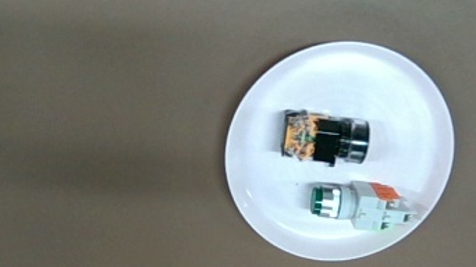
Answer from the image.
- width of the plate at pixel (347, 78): 7.3 in
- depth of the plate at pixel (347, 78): 16.5 in
